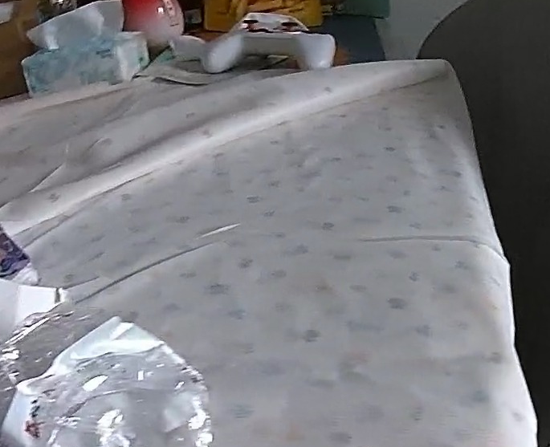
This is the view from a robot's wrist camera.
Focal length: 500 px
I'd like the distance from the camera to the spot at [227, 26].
76.5 centimeters
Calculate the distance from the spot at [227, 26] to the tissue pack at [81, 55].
30.0 centimeters
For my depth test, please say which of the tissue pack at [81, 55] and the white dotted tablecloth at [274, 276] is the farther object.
the tissue pack
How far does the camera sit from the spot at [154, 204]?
32.4 centimeters
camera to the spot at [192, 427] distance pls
17.6 centimeters
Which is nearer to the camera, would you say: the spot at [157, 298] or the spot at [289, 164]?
the spot at [157, 298]
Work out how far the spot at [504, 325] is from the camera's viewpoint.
22.8 centimeters
